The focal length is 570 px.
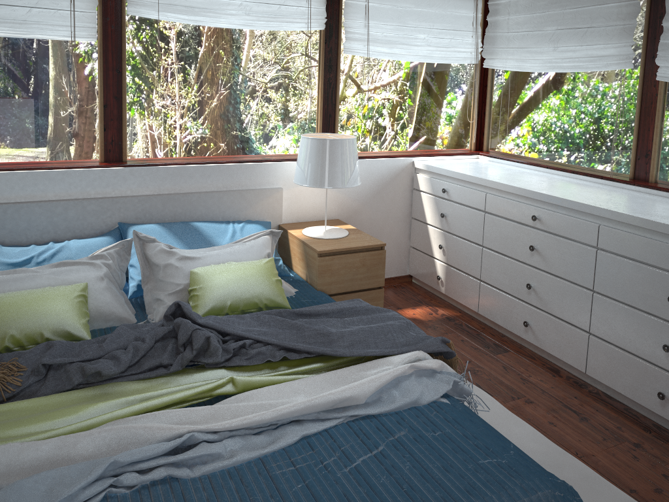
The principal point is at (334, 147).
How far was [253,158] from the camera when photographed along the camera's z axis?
11.8 feet

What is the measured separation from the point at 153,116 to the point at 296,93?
0.92 meters

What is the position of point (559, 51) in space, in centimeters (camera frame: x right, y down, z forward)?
(143, -61, 361)

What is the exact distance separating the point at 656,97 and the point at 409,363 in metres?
2.15

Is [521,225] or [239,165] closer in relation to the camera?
[521,225]

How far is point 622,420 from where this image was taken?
249 cm

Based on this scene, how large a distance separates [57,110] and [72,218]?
1.96ft

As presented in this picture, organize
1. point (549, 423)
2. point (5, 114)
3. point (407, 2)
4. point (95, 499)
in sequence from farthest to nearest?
point (407, 2), point (5, 114), point (549, 423), point (95, 499)

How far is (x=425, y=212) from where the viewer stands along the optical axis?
12.9 feet

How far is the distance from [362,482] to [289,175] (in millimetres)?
2185

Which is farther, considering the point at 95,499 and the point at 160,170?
the point at 160,170

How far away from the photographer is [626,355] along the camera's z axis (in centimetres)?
256

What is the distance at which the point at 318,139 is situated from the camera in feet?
10.5

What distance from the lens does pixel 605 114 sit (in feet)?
11.3

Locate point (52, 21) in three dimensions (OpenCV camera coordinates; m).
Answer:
(-1.49, -0.66, 3.01)

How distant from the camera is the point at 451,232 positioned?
3673 mm

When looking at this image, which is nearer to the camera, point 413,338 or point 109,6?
point 413,338

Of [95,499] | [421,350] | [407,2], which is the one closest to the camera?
[95,499]

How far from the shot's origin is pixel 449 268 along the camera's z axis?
370 centimetres

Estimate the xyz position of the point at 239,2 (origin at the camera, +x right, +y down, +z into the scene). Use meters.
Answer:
(-0.58, -0.87, 3.45)

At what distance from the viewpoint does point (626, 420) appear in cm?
249

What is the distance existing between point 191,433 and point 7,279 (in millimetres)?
1333

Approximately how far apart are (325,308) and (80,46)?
1.96 metres
